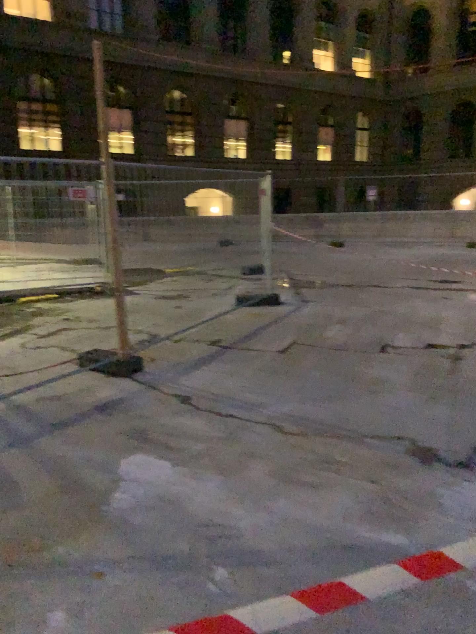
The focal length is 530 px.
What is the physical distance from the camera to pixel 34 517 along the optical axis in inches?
108

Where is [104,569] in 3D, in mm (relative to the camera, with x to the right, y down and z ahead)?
(-589, 1153, 2336)

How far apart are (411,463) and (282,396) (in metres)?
1.36

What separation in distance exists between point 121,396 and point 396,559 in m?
2.66

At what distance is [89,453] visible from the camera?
344 centimetres

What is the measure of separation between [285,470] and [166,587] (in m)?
1.13

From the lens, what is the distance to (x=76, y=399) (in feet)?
14.2

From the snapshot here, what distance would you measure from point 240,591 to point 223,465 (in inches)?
42.7

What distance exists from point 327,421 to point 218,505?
1.31m

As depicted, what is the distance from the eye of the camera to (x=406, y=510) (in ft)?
8.87

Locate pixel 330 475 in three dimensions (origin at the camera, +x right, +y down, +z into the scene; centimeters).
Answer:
(54, 97, 309)

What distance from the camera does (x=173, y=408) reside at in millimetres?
4133

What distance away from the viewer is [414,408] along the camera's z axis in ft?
13.0

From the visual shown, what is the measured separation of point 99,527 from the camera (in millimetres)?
2646

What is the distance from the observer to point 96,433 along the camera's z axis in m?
3.72

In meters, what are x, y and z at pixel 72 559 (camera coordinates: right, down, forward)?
(-0.76, 1.15, 2.41)

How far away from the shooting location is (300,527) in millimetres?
2596
